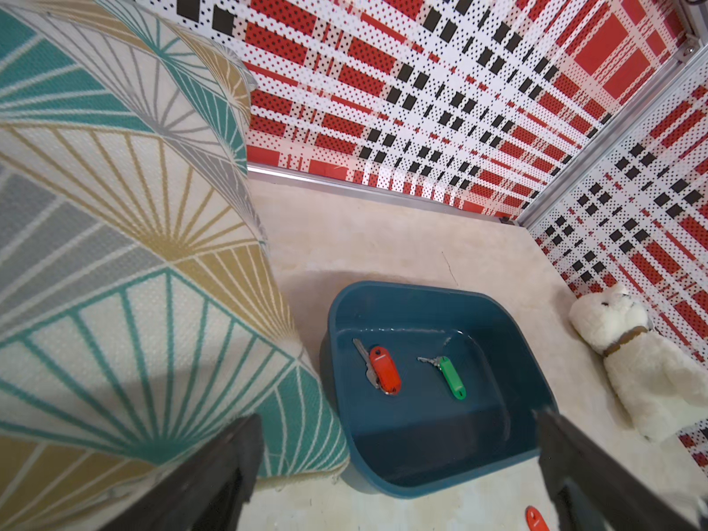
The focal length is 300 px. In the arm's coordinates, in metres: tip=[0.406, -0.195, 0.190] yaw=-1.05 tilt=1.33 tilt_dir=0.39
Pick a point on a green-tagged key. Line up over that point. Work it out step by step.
Green-tagged key: at (450, 378)
Going straight down, the gripper lands at: (272, 526)
Offset right in the image ≈ 0.160 m
Offset up in the image ≈ 0.135 m
Image right, in the arm's axes = (cos(yaw), sin(yaw)) = (cos(-1.05), sin(-1.05)) = (0.498, -0.867)
Image up, in the arm's axes = (-sin(yaw), cos(yaw)) = (0.867, 0.498)
Move = offset right × image right + offset up × image up = 0.160 × (0.498, -0.867) + 0.135 × (0.867, 0.498) = (0.197, -0.071) m
Goal = tip + move = (0.406, -0.195) + (0.197, -0.071) = (0.603, -0.266) m
Distance to move = √(0.197² + (-0.071)²) = 0.209 m
Lined up before moving (within 0.02 m)? 0.209 ≥ 0.02, so no
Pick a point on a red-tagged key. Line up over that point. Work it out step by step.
Red-tagged key: at (385, 370)
Going straight down, the gripper lands at: (272, 526)
Offset right in the image ≈ 0.075 m
Offset up in the image ≈ 0.122 m
Image right, in the arm's axes = (cos(yaw), sin(yaw)) = (cos(-1.05), sin(-1.05)) = (0.498, -0.867)
Image up, in the arm's axes = (-sin(yaw), cos(yaw)) = (0.867, 0.498)
Move = offset right × image right + offset up × image up = 0.075 × (0.498, -0.867) + 0.122 × (0.867, 0.498) = (0.143, -0.004) m
Goal = tip + move = (0.406, -0.195) + (0.143, -0.004) = (0.549, -0.199) m
Distance to move = √(0.143² + (-0.004)²) = 0.143 m
Lined up before moving (within 0.02 m)? 0.143 ≥ 0.02, so no
